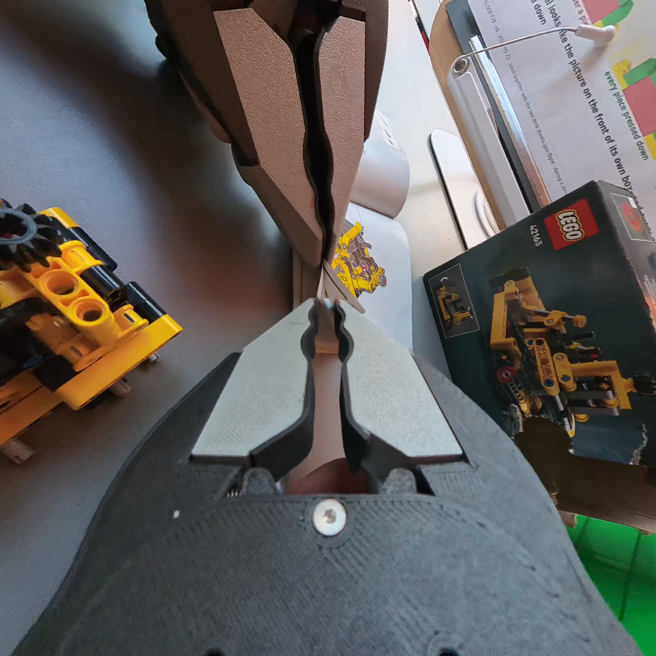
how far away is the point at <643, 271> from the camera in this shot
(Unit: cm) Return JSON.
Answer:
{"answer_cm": 13.2}
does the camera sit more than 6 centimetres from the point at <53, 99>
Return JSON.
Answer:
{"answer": true}
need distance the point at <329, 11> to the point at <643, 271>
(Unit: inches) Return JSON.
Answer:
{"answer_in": 7.1}
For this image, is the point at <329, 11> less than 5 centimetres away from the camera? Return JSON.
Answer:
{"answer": false}
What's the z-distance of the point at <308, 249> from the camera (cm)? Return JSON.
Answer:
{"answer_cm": 14.1}
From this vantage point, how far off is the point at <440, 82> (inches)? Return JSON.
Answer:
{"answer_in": 9.3}
